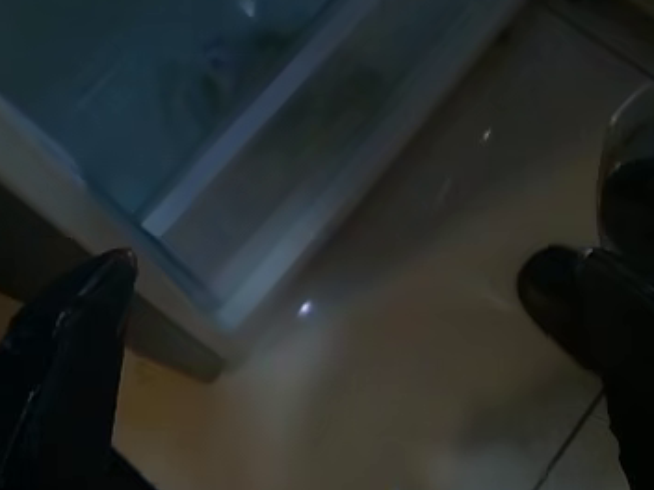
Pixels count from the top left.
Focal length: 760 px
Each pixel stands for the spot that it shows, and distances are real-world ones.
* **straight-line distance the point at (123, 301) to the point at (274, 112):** 27.2 cm
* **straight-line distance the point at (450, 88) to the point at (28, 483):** 61.7 cm
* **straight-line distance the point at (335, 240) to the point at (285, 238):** 11.8 cm
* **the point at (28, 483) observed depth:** 7.1 cm
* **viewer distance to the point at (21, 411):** 7.2 cm
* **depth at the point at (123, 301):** 10.6 cm
